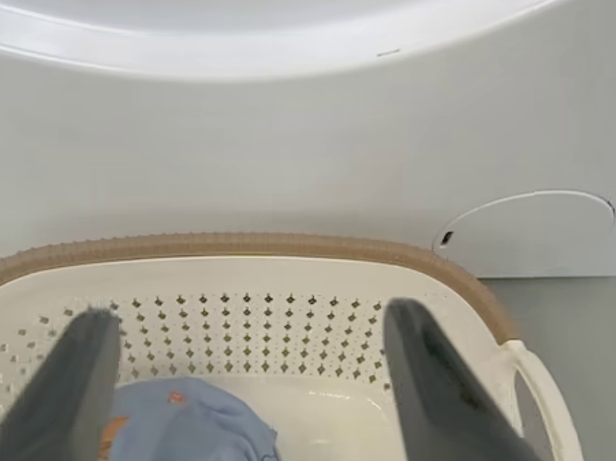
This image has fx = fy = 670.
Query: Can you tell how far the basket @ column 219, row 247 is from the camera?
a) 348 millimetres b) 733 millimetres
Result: a
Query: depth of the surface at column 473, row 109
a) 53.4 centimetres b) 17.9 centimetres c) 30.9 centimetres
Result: c
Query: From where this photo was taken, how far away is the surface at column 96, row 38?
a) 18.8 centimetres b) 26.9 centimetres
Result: b
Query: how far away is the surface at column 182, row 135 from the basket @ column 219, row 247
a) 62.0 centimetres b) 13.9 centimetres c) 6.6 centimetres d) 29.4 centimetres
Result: c
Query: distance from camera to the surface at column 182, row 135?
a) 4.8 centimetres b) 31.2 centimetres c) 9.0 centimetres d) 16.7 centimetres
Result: b
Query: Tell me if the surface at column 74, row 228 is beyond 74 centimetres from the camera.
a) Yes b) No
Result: b
